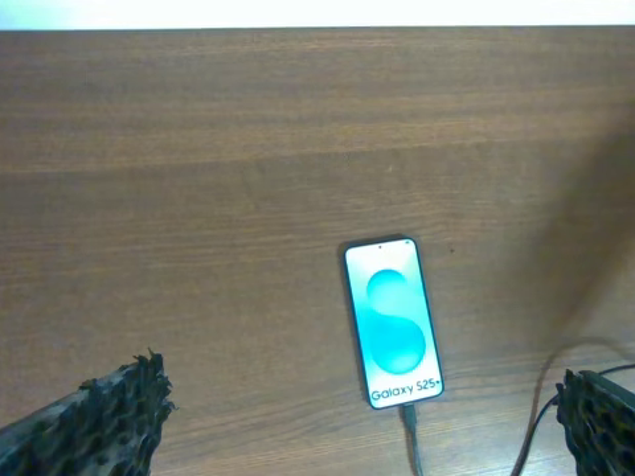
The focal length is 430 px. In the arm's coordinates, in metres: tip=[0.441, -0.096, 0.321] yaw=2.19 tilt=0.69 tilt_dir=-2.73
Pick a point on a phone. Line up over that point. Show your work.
Phone: pixel (398, 349)
Spot straight below the gripper: (313, 344)
Error right in the picture ≈ 0.082 m
Error up in the picture ≈ -0.004 m
Picture right, in the arm's axes = (cos(yaw), sin(yaw)) = (cos(2.19), sin(2.19)) = (-0.580, 0.814)
Picture up, in the arm's axes = (-sin(yaw), cos(yaw)) = (-0.814, -0.580)
Move = error right × picture right + error up × picture up = 0.082 × (-0.580, 0.814) + (-0.004) × (-0.814, -0.580) = (-0.044, 0.069) m
Goal = tip + move = (0.441, -0.096) + (-0.044, 0.069) = (0.397, -0.027) m
Distance to move = √((-0.044)² + 0.069²) = 0.082 m
Lined up before the move (within 0.02 m)? 0.082 ≥ 0.02, so no
